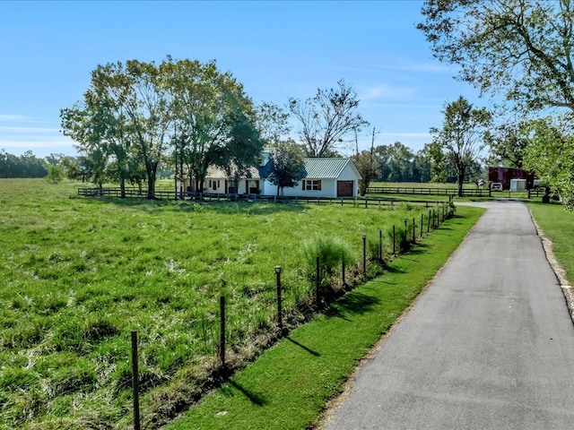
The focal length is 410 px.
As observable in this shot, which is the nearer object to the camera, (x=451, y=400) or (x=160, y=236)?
(x=451, y=400)

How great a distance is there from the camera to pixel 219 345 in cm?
661

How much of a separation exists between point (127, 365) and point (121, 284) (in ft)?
15.1

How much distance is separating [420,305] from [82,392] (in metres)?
7.08

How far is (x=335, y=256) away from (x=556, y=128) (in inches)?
455

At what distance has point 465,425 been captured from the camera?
4.77 m

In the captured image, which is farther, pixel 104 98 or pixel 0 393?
pixel 104 98

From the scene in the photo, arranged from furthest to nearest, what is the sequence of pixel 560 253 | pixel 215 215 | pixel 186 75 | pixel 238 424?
pixel 186 75 > pixel 215 215 > pixel 560 253 > pixel 238 424

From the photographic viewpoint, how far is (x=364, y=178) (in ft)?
182

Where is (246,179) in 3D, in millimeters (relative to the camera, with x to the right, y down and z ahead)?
(-4993, -4335, 49594)

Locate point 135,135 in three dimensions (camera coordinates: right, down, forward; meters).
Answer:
(-16.65, -8.75, 44.66)

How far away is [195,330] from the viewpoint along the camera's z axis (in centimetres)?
755

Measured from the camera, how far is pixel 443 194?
54.9 m

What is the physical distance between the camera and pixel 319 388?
5.57 metres

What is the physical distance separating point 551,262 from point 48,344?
1523cm

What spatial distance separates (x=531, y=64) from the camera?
1597cm

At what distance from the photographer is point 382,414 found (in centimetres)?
500

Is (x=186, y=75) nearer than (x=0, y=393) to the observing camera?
No

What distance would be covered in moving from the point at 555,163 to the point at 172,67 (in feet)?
120

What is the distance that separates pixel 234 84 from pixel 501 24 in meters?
31.3

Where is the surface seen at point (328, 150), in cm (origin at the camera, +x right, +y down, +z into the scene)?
(666, -1038, 6469)

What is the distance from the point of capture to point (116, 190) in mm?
51562

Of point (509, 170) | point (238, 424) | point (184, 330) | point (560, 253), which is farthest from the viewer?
point (509, 170)
